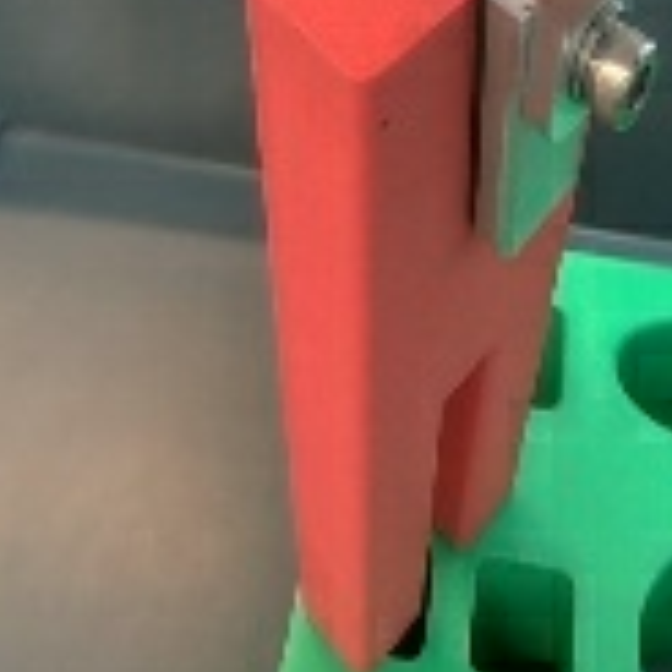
Estimate how far from the lens the spot at x=494, y=390 is. Report lengths in cm. -> 18.9 cm
Does the gap between the lens and the spot at x=494, y=79 exceed 5 cm? -> yes
Need to know if the spot at x=527, y=281 is further from the camera than the spot at x=73, y=467. -> no
Estimate the distance between the camera and the spot at x=84, y=259. Report lengths in cm. -> 37.6 cm
Compared with the spot at x=614, y=488, is the spot at x=281, y=614 closer to the camera? -> no
